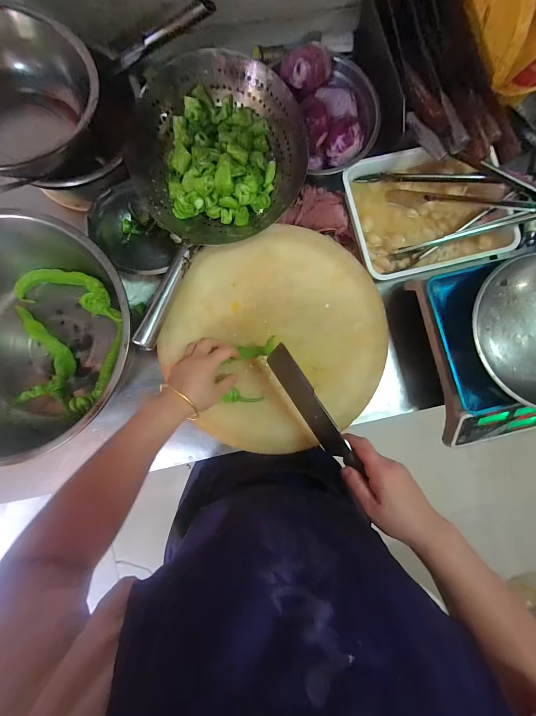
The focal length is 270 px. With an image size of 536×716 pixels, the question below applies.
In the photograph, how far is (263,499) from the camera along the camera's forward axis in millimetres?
359

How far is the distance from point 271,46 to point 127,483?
819mm

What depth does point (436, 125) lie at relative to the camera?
1.535 ft

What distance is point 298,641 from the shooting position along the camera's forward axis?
0.598 ft

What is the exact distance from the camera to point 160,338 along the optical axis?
1.604 ft

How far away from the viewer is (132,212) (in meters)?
0.533

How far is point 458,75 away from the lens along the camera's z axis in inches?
18.74

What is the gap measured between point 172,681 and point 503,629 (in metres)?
0.309

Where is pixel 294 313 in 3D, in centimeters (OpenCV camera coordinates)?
(5.2, -8.7, 52.5)

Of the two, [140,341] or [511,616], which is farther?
[140,341]

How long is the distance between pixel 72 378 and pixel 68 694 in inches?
18.57

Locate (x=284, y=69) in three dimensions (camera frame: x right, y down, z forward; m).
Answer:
(0.029, -0.510, 0.478)

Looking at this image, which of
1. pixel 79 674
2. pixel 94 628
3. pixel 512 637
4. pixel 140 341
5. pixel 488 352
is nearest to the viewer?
pixel 79 674

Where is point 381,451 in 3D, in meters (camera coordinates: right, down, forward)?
(0.656, 0.537, 1.557)

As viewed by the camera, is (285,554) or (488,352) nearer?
(285,554)

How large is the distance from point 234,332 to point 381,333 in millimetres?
267

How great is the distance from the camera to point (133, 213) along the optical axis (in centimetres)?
53.4

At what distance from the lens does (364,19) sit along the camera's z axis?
0.518m

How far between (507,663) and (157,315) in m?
0.558

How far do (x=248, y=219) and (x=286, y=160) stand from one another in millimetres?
121

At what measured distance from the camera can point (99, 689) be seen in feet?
0.556

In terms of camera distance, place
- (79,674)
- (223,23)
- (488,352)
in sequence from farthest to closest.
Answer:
(223,23) > (488,352) > (79,674)

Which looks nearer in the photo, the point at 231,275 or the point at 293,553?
the point at 293,553
